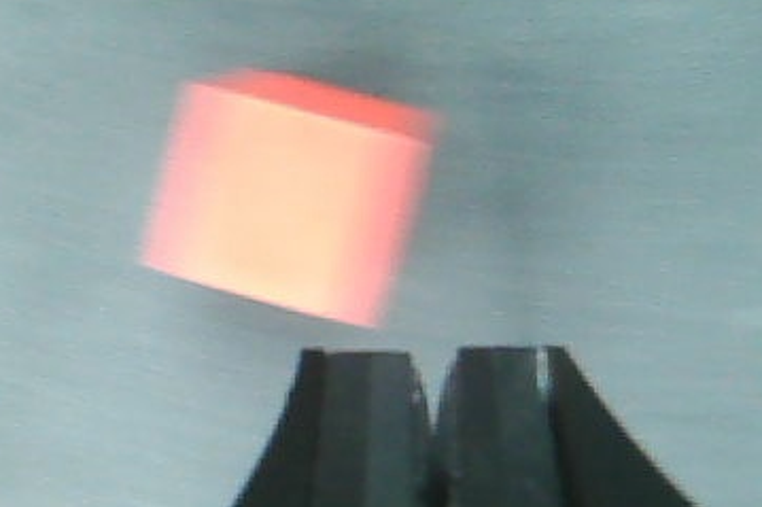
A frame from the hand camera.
Q: Before the grasp: does the magnetic block located at (291,172) fit within a 3.3 in grip aperture? Format: JSON
A: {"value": true}
